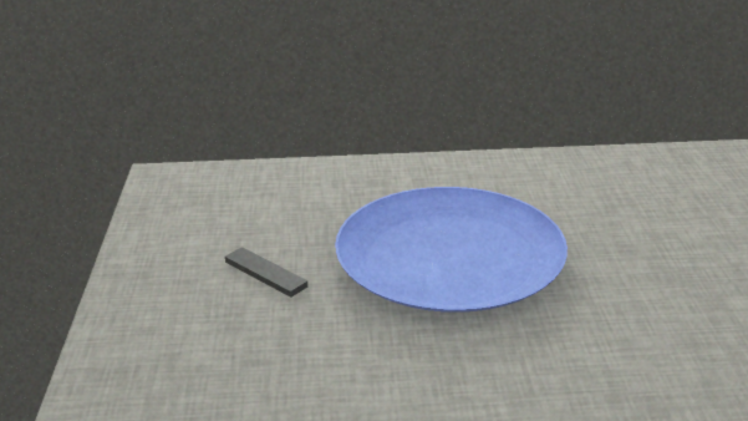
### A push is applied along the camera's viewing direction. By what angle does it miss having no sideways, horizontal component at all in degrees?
60 deg.

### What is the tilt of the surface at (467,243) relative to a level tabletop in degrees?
0 deg.

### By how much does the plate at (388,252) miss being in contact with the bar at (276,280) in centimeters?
2.8 cm.

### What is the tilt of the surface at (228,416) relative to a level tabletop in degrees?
0 deg.

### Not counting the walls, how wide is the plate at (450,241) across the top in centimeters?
17.5 cm.

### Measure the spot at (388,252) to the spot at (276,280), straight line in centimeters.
9.5 cm.

